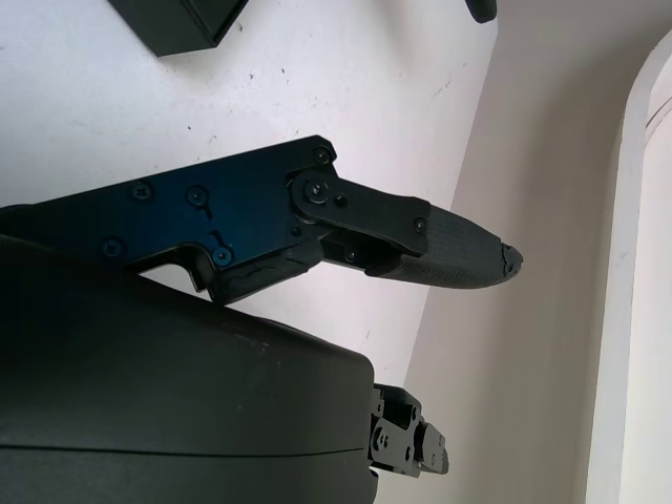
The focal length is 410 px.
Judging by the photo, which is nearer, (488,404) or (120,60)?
(120,60)

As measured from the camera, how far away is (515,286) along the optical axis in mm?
707

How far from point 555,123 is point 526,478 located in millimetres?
625

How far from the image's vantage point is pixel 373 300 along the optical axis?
464 mm

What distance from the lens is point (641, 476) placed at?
0.608m

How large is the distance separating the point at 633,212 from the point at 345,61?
19.52 inches

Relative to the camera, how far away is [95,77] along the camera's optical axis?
165 millimetres

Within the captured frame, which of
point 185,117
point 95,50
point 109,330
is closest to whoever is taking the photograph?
point 109,330

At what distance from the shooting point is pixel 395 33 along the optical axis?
41.4 centimetres

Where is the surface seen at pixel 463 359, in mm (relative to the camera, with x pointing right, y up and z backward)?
(199, -179, -692)

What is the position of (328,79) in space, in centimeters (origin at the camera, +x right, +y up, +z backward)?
(-1.3, 13.6, -32.1)

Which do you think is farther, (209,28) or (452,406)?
(452,406)

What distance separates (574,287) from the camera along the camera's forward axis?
68.0 centimetres

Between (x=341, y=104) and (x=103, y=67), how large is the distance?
208 mm

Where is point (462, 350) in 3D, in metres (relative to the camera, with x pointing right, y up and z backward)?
(0.199, -0.164, -0.696)

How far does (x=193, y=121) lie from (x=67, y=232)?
162 millimetres

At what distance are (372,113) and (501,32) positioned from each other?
66.6 centimetres

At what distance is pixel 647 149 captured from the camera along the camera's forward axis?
0.753 metres

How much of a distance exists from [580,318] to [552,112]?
400 millimetres

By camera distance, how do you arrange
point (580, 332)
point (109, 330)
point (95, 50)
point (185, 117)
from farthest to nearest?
1. point (580, 332)
2. point (185, 117)
3. point (95, 50)
4. point (109, 330)

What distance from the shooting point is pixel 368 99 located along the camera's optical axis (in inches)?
15.14

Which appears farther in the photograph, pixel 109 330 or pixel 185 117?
pixel 185 117

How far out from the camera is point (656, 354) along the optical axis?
0.650 meters
